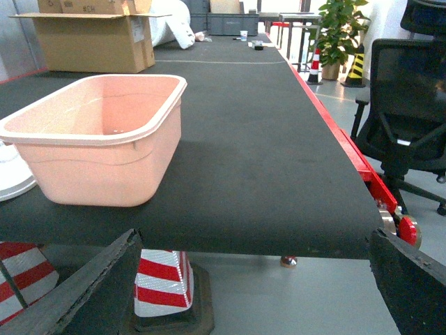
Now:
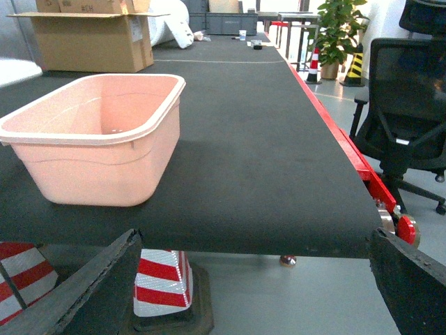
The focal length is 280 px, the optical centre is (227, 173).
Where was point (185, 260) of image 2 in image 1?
[186, 261]
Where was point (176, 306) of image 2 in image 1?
[177, 307]
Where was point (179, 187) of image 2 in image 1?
[180, 187]
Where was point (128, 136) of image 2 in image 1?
[130, 136]
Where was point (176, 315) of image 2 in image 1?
[177, 316]
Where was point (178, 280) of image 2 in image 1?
[178, 280]
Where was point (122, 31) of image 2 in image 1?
[124, 32]
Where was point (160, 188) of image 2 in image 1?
[161, 189]
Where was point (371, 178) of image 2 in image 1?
[372, 179]
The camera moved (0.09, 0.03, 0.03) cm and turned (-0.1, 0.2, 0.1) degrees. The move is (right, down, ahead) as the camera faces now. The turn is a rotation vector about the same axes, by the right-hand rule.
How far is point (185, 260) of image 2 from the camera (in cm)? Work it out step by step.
Match in image 1: (186, 261)
Lens distortion: small
Corrected for the turn = (186, 261) rotated by (0.1, -0.2, -0.1) degrees = (185, 261)
Disparity in y = 261 - 260 = 1 px, too small to triangulate
Depth ~ 110.2 cm
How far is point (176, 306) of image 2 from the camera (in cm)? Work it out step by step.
Match in image 1: (177, 307)
Lens distortion: small
Corrected for the turn = (177, 307) rotated by (0.1, -0.2, -0.1) degrees = (176, 307)
Disparity in y = 307 - 306 = 1 px, too small to triangulate
Depth ~ 103.7 cm
